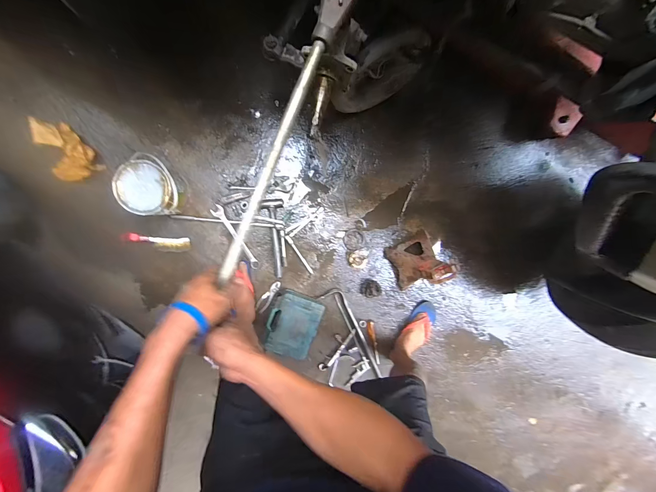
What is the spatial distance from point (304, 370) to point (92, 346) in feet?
2.25

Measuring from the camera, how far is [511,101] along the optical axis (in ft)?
3.50

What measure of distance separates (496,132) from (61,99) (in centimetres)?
158.5

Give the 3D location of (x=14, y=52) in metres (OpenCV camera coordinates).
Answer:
(-1.004, -0.618, 0.916)

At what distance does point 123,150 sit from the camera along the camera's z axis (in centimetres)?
101.7

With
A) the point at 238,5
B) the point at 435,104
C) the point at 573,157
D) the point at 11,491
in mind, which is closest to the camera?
the point at 11,491

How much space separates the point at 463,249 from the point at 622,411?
3.581ft

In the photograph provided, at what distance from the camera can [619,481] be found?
54.61 inches

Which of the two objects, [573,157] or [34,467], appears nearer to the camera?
[34,467]

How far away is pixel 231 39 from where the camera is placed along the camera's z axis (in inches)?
37.59

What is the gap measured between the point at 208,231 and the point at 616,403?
1.95 m

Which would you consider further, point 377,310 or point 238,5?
point 377,310

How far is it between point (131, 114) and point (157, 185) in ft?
1.20

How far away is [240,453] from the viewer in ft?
1.58

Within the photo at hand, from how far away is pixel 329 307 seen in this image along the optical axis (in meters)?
1.16

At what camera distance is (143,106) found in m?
1.00

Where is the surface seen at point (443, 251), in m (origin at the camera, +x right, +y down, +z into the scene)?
(0.468, 0.023, 1.164)

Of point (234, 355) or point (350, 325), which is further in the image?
point (350, 325)

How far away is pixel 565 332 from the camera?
1.25 m

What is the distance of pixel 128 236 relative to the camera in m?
1.04

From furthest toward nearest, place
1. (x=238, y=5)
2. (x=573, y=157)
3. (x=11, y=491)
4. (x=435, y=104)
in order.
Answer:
(x=573, y=157) → (x=435, y=104) → (x=238, y=5) → (x=11, y=491)

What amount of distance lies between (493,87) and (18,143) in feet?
5.45

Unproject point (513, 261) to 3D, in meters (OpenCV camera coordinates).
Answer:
(0.801, 0.067, 1.235)
